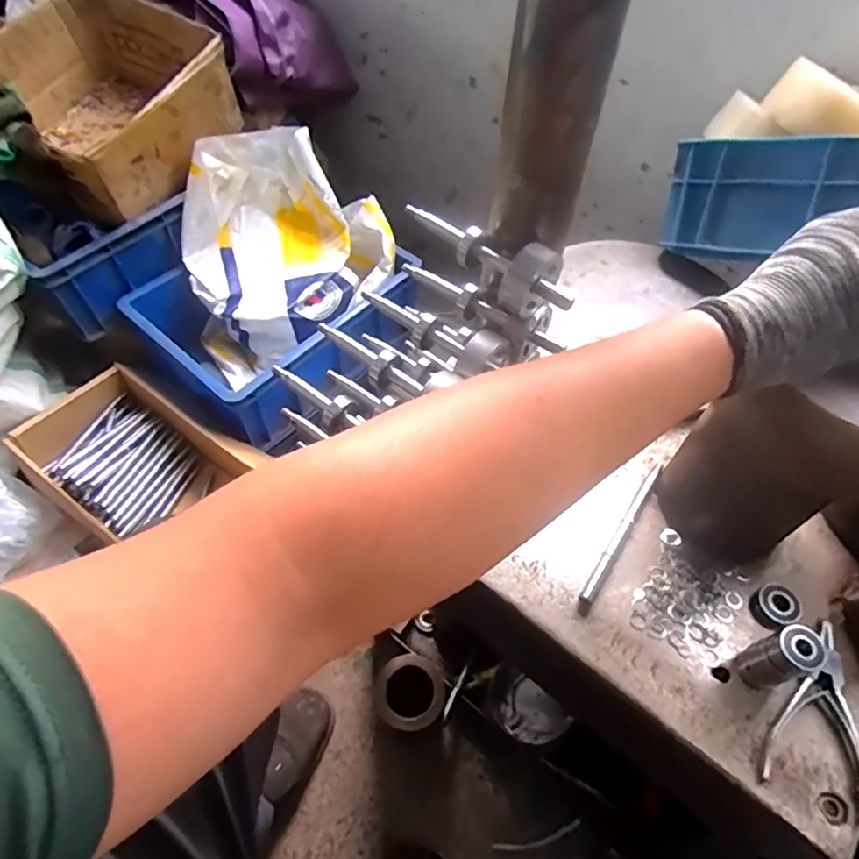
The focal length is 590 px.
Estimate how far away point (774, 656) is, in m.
0.424
